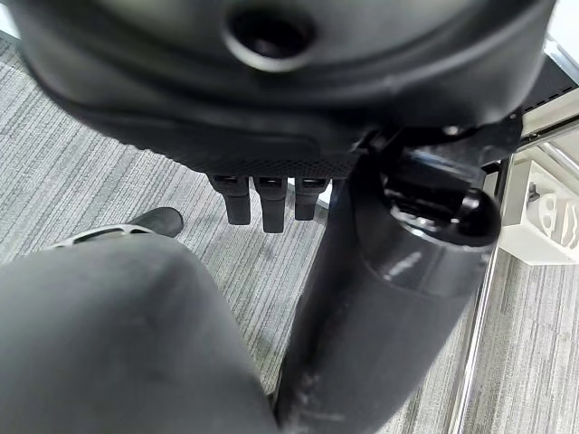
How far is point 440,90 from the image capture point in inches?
1.96

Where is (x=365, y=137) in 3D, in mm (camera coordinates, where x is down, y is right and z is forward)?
(-20, 14, 61)

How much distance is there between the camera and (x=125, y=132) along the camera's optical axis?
0.197 ft

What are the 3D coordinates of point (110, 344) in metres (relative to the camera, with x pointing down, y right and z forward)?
(0.044, -0.072, 0.103)

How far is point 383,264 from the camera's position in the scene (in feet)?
0.202

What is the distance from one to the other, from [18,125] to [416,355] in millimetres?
758

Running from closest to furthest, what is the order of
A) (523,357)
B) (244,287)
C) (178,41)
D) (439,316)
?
(178,41) < (439,316) < (244,287) < (523,357)

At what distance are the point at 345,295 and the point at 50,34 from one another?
0.075 metres

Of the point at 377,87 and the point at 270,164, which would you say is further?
the point at 270,164

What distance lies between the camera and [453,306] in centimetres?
6.6

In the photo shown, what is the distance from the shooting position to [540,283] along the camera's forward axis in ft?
2.949

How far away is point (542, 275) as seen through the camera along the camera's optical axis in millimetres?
904

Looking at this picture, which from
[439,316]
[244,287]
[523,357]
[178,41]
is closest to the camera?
[178,41]

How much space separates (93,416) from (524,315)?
43.77 inches

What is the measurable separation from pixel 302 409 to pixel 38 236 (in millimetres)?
645

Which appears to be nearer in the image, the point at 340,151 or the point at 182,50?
the point at 182,50

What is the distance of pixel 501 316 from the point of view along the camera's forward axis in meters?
0.832

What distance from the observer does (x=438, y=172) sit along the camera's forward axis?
61 millimetres

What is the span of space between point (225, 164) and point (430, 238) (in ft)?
0.183

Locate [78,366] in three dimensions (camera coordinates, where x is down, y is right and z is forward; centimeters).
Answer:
(4.6, -7.5, 9.1)

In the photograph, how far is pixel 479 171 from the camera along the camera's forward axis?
61mm

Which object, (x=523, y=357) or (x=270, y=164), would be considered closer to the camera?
(x=270, y=164)

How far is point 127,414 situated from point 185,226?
541mm
